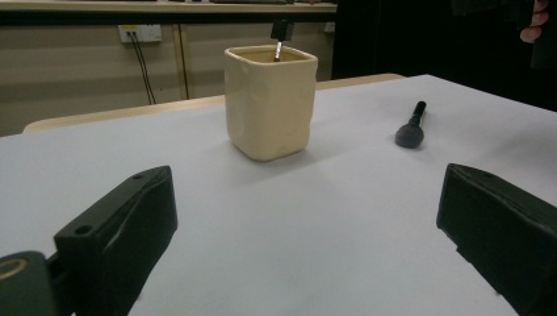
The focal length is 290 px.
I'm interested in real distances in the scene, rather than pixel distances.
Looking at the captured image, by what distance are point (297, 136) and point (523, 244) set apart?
26.3cm

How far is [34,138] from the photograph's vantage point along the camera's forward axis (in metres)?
0.343

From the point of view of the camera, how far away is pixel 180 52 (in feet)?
4.598

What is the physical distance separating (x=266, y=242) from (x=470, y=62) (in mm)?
1173

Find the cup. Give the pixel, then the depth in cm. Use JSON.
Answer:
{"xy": [268, 100], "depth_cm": 27.6}

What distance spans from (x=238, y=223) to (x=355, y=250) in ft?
0.316

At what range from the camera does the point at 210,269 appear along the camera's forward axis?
199 mm

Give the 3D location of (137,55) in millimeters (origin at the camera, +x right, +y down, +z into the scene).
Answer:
(-648, -466, 1296)

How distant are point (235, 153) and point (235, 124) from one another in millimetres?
36

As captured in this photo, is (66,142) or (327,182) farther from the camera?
(66,142)

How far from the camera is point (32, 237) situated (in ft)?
0.704

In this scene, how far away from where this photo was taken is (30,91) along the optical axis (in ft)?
3.764

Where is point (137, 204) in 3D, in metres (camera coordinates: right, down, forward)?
(-0.035, 0.012, 0.070)

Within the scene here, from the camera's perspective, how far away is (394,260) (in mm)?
213

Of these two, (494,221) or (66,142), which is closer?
(494,221)

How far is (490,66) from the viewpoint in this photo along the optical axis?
3.231ft

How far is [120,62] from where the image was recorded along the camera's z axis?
49.92 inches

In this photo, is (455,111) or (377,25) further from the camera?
(377,25)
